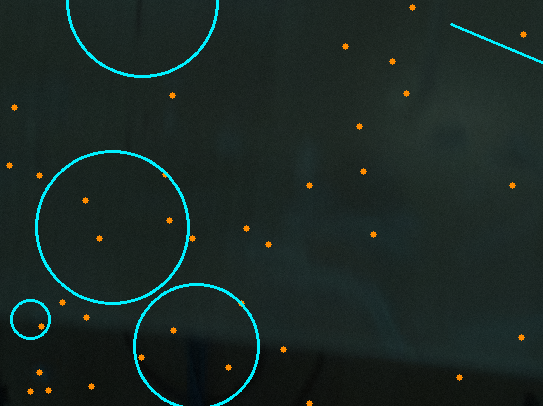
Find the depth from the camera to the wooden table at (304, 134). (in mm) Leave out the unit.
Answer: 291
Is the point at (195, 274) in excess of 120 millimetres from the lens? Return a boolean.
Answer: true
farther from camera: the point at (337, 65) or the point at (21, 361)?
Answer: point at (21, 361)
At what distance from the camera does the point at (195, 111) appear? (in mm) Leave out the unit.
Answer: 290
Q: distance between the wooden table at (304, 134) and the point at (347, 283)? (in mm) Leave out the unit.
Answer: 51
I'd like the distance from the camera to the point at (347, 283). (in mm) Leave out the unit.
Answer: 295
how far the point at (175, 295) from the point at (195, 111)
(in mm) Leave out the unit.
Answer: 60
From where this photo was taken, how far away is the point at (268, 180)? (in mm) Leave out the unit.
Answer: 292
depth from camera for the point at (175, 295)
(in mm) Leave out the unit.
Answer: 294
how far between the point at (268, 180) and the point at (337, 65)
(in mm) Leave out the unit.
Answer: 43
